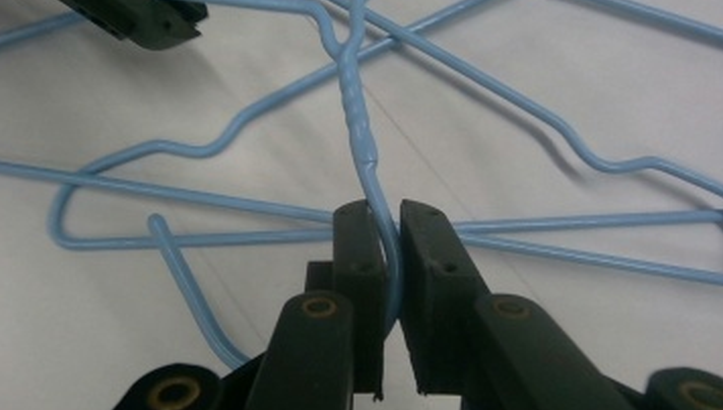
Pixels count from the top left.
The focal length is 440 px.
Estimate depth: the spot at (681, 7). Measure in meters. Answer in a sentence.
In camera coordinates, the spot at (681, 7) has a depth of 0.189 m.
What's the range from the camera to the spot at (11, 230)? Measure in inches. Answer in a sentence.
Seen from the camera, the spot at (11, 230) lies at a depth of 6.8 in.
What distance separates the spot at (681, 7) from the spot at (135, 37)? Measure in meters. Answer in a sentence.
A straight line from the spot at (681, 7) to the spot at (135, 37) would be 0.214 m long.
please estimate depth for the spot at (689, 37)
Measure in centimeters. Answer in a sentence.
The z-distance from the camera to the spot at (689, 37) is 18.6 cm.
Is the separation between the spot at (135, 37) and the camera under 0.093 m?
no
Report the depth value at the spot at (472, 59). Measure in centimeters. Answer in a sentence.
Along the camera's viewing axis, the spot at (472, 59) is 18.5 cm out.
